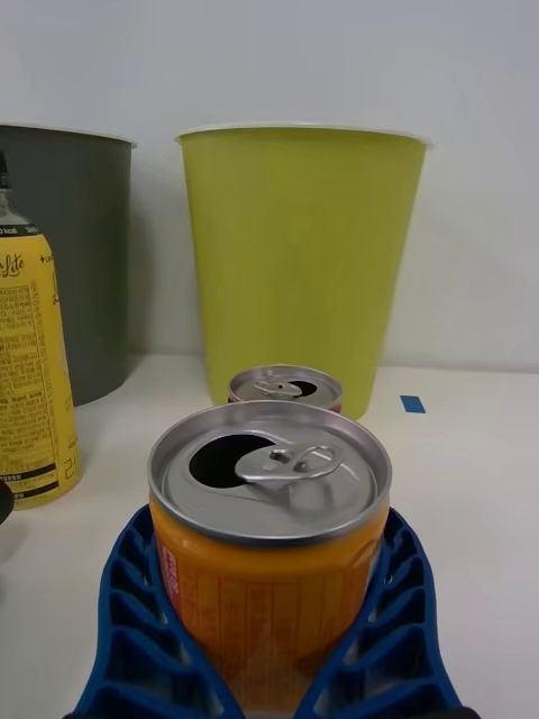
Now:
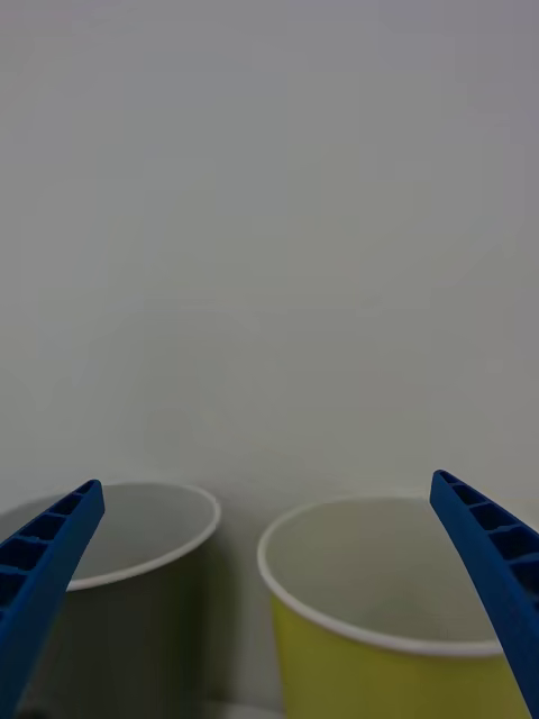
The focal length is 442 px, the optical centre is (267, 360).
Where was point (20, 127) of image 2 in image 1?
out of view
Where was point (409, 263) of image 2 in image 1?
out of view
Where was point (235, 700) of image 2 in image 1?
[151, 353]
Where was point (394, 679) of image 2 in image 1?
[288, 163]
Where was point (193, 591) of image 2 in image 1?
[115, 195]
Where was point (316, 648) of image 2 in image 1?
[227, 160]
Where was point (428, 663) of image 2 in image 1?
[314, 141]
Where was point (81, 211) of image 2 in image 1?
out of view
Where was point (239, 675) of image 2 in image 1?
[155, 332]
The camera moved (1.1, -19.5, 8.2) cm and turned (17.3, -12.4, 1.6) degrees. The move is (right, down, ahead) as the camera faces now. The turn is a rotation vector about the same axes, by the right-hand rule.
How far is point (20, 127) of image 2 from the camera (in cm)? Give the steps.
Match in image 1: out of view, so can't triangulate
Depth: about 45.2 cm
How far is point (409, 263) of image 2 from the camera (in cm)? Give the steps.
Match in image 1: out of view, so can't triangulate
Depth: about 36.4 cm
